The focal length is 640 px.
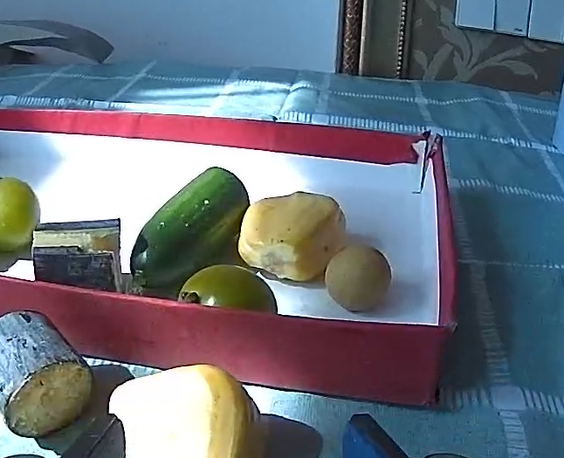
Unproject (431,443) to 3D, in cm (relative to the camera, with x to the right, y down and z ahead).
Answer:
(5.1, 7.1, 20.7)

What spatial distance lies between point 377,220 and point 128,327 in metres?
0.166

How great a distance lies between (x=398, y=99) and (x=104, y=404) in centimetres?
46.1

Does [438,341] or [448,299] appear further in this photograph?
[448,299]

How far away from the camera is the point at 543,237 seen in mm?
355

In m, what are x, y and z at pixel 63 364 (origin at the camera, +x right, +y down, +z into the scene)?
(-0.066, 0.041, 0.188)

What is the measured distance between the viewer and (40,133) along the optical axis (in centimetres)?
40.7

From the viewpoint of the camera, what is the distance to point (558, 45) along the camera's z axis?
70.6 cm

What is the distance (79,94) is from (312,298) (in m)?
0.379

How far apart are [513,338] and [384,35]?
1.718ft

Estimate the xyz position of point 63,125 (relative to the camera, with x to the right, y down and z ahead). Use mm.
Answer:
(-140, -68, 403)

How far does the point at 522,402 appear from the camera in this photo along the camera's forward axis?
0.226 m

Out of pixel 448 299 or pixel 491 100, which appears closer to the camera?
pixel 448 299

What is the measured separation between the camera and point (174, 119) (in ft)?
1.289

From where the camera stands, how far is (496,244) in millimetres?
342

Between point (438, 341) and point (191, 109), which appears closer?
point (438, 341)

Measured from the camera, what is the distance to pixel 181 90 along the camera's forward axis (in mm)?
581

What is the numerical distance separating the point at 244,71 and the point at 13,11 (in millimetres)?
380

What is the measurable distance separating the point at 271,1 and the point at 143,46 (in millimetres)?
175

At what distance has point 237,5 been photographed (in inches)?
30.06

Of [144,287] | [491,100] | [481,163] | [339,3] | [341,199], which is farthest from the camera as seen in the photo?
[339,3]

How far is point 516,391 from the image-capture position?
0.763ft

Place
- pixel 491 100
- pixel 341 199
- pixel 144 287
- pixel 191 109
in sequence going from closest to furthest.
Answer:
1. pixel 144 287
2. pixel 341 199
3. pixel 191 109
4. pixel 491 100
